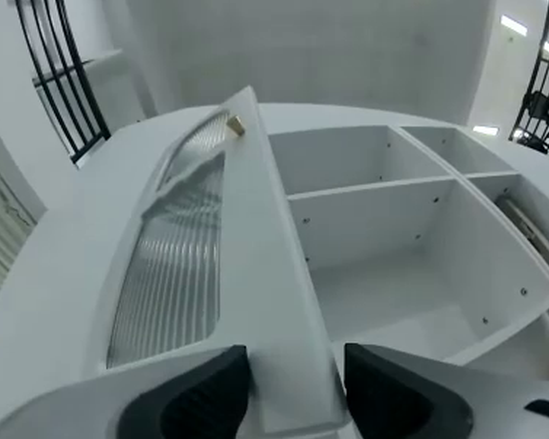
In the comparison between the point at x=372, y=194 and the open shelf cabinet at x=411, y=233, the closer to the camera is the point at x=372, y=194.
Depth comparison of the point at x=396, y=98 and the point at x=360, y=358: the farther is the point at x=396, y=98.
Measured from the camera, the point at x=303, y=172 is 0.710m away.
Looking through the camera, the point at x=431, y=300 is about 0.439m away.
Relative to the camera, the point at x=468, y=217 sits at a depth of 0.374m.
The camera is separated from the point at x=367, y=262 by 0.545m.
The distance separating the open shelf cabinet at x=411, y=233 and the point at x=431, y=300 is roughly 0.180m.
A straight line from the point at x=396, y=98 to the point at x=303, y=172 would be 4.989m long.
